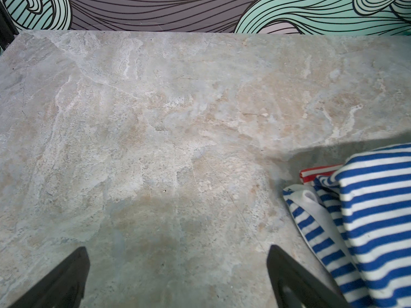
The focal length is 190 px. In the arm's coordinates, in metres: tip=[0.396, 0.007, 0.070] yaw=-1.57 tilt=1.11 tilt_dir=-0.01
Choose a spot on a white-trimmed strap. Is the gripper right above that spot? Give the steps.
White-trimmed strap: at (318, 215)
Spot straight below the gripper: (175, 269)
Gap right in the image ~ 0.118 m
Gap up in the image ~ 0.033 m
Image right, in the arm's axes = (cos(yaw), sin(yaw)) = (cos(-1.57), sin(-1.57)) = (0.001, -1.000)
Image up, in the arm's axes = (-sin(yaw), cos(yaw)) = (1.000, 0.001)
Move = gap right * image right + gap up * image up = 0.118 * (0.001, -1.000) + 0.033 * (1.000, 0.001) = (0.033, -0.118) m
Target = tip + move = (0.396, 0.007) + (0.033, -0.118) = (0.429, -0.111) m
Length of the move = sqrt(0.033**2 + (-0.118)**2) = 0.123 m
Lined up (within 0.02 m)? 0.123 >= 0.02, so no
